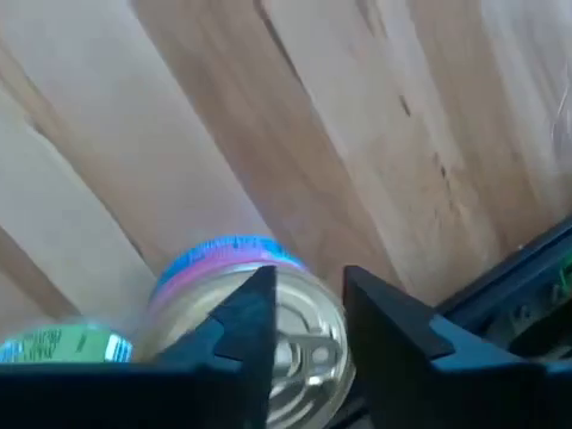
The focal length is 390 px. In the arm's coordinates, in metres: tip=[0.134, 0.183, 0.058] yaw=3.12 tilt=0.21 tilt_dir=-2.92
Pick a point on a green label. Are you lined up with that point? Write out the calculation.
Green label: pixel (58, 347)
Where the gripper would land: (271, 209)
Offset right in the image ≈ -0.088 m
Offset up in the image ≈ -0.042 m
Image right, in the arm's axes = (cos(yaw), sin(yaw)) = (cos(3.12), sin(3.12)) = (-1.000, 0.022)
Image up, in the arm's axes = (-sin(yaw), cos(yaw)) = (-0.022, -1.000)
Move = offset right × image right + offset up × image up = -0.088 × (-1.000, 0.022) + (-0.042) × (-0.022, -1.000) = (0.089, 0.040) m
Goal = tip + move = (0.134, 0.183) + (0.089, 0.040) = (0.223, 0.223) m
Distance to move = √(0.089² + 0.040²) = 0.098 m
Lined up (within 0.02 m)? 0.098 ≥ 0.02, so no
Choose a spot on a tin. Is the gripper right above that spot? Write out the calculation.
Tin: pixel (302, 347)
Where the gripper would land: (271, 209)
Offset right in the image ≈ 0.004 m
Offset up in the image ≈ -0.042 m
Image right, in the arm's axes = (cos(yaw), sin(yaw)) = (cos(3.12), sin(3.12)) = (-1.000, 0.022)
Image up, in the arm's axes = (-sin(yaw), cos(yaw)) = (-0.022, -1.000)
Move = offset right × image right + offset up × image up = 0.004 × (-1.000, 0.022) + (-0.042) × (-0.022, -1.000) = (-0.003, 0.042) m
Goal = tip + move = (0.134, 0.183) + (-0.003, 0.042) = (0.131, 0.225) m
Distance to move = √((-0.003)² + 0.042²) = 0.042 m
Lined up (within 0.02 m)? 0.042 ≥ 0.02, so no
